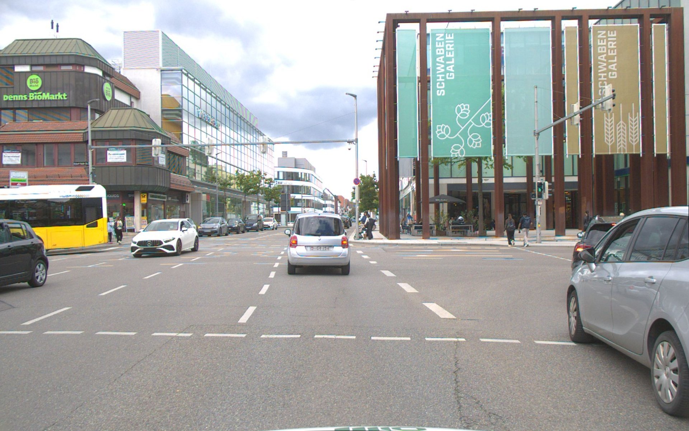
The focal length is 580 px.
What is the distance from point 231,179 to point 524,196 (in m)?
32.2

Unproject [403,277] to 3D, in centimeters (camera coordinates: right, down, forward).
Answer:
(132, 157, 1448)

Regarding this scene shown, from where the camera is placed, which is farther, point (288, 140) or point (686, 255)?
point (288, 140)

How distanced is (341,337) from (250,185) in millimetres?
69713

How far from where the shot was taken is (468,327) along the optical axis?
317 inches

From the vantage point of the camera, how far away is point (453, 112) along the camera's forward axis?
34.5 metres

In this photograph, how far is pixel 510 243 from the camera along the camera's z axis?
97.2 feet

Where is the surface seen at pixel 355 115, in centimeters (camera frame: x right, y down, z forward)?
(30, -557, 3508)

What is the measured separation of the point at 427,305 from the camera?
32.6ft

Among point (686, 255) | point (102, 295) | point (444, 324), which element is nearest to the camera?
point (686, 255)

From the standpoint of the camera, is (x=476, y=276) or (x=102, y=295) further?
(x=476, y=276)

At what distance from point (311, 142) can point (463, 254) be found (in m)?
14.8

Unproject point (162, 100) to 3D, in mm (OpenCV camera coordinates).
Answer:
(-20190, -11435, 62294)

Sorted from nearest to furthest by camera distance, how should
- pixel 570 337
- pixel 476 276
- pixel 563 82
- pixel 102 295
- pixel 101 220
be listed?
pixel 570 337
pixel 102 295
pixel 476 276
pixel 101 220
pixel 563 82

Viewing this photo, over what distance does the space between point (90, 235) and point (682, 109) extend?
33725 millimetres

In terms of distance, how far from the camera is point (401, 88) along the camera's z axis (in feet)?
114

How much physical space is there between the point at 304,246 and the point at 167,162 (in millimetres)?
34986

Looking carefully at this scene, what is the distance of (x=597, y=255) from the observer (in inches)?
267

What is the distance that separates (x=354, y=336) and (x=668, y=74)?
34272 mm

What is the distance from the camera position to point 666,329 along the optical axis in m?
5.05

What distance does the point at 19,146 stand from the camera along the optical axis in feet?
143

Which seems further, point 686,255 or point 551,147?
point 551,147

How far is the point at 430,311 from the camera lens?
364 inches
